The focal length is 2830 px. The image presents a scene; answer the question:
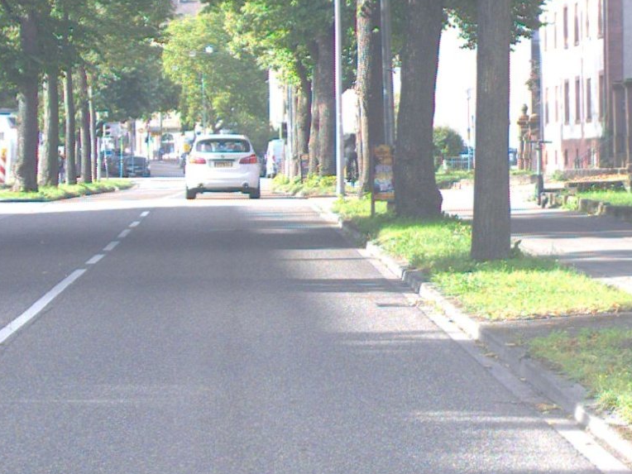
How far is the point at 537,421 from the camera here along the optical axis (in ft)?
49.5

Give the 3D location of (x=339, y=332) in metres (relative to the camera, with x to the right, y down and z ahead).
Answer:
(0.18, 0.72, 21.50)

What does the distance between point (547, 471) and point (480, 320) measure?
1020cm

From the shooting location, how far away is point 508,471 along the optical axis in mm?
12889

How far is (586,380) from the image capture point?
16.4 meters

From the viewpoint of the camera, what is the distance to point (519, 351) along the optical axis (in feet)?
64.5

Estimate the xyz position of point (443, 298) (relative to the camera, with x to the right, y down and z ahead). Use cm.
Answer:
(116, 55, 2574)

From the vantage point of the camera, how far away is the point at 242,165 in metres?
66.8

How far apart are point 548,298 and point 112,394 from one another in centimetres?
706

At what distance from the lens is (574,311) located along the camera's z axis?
2177 centimetres

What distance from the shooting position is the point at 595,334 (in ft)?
62.8

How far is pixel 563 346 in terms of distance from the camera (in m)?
18.6

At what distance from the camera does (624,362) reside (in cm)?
1700

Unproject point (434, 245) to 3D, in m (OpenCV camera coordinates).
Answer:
(1.38, 0.09, 32.80)
